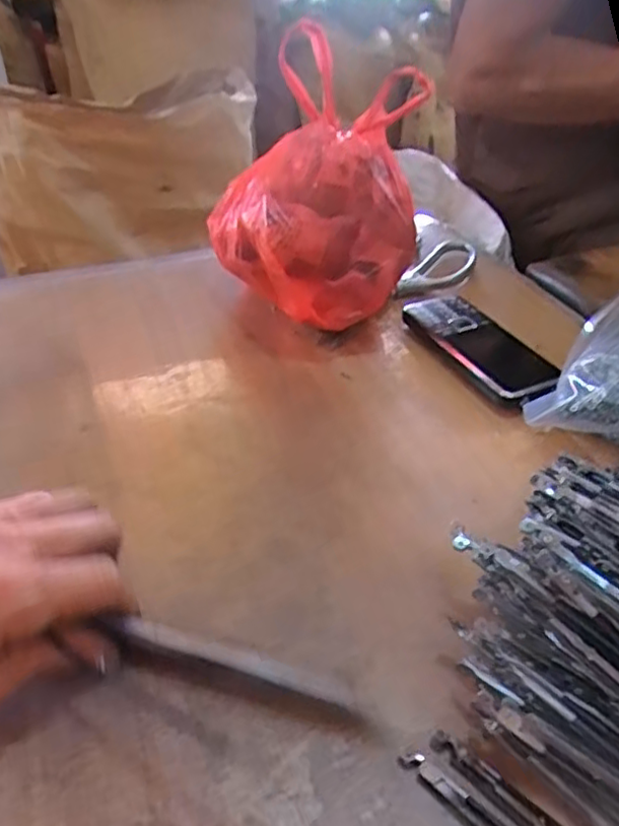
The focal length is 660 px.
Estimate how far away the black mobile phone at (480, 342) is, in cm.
45.7
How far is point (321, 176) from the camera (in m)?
0.40
